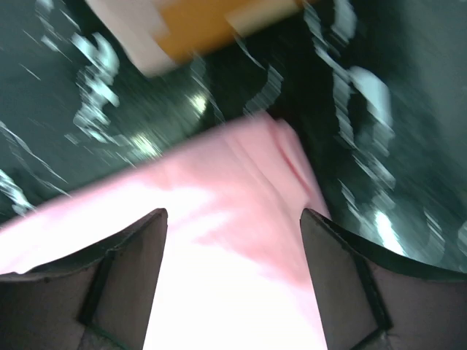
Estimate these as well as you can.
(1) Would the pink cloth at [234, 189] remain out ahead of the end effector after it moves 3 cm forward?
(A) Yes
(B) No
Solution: (B) No
